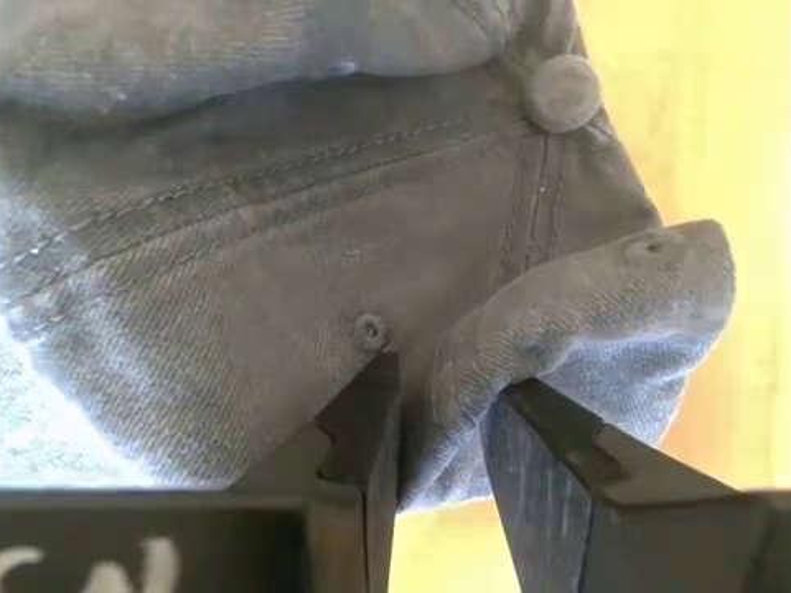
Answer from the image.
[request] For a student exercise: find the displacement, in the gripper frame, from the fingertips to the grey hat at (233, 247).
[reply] 3.7 centimetres to the left, 3.0 centimetres up, 0.0 centimetres back
